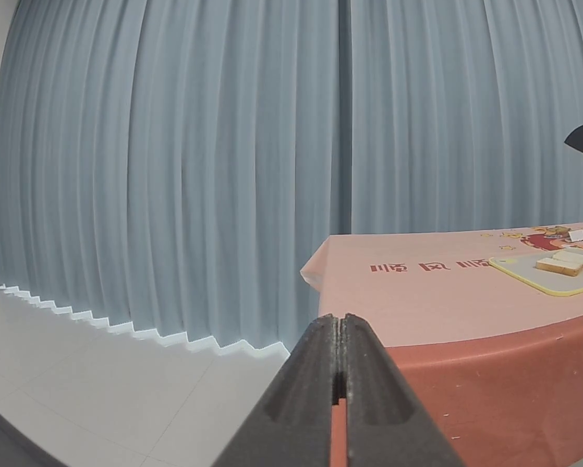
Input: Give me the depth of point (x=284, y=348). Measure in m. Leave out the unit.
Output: 1.495
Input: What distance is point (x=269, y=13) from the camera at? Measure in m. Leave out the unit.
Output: 1.149
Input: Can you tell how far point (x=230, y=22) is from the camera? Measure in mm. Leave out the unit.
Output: 1172
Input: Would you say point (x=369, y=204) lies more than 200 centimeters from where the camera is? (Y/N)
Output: N
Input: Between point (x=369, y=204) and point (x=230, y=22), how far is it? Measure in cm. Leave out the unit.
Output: 121.8
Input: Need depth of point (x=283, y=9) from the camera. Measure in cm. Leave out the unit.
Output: 112.5
